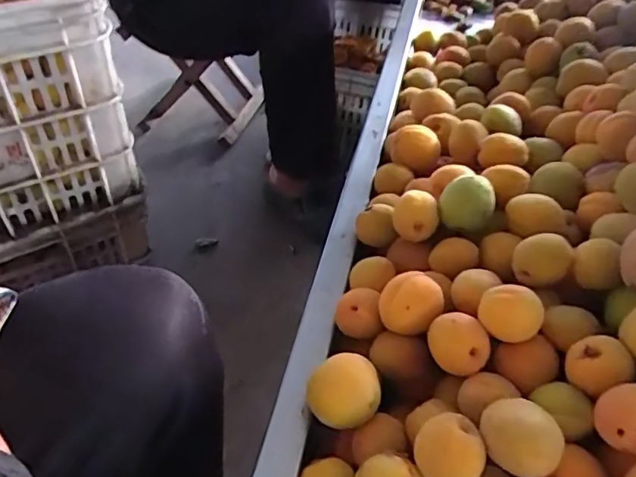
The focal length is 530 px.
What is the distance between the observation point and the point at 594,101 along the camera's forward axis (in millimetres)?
503

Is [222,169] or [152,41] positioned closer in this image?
[152,41]

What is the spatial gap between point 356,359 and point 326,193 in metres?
0.628

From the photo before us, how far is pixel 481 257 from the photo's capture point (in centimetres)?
38.4

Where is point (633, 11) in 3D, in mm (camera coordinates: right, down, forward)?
(391, -281, 656)

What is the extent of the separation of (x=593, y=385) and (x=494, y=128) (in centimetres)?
27.3

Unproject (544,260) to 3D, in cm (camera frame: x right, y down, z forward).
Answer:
(15.1, 1.5, 35.4)

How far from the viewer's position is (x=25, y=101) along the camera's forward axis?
54.2 cm

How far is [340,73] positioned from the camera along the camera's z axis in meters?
0.967

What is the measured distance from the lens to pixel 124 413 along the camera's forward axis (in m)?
0.306

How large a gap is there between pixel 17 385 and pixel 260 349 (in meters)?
0.595

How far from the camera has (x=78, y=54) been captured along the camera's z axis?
1.740ft

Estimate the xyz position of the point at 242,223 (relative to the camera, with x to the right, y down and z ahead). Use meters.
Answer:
(-0.159, -0.031, 1.117)

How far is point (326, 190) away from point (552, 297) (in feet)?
1.961

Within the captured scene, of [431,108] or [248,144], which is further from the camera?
[248,144]

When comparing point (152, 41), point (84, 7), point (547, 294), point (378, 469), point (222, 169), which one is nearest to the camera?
point (378, 469)

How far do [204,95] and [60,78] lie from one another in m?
0.659

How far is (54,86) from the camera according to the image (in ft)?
1.797

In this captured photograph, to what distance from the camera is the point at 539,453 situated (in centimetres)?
26.3

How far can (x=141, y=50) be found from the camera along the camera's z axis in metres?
1.312

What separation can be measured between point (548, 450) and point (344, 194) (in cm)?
28.8

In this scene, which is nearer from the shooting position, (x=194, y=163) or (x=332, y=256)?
(x=332, y=256)

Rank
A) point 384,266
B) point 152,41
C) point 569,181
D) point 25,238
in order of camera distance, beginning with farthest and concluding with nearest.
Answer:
1. point 152,41
2. point 25,238
3. point 569,181
4. point 384,266
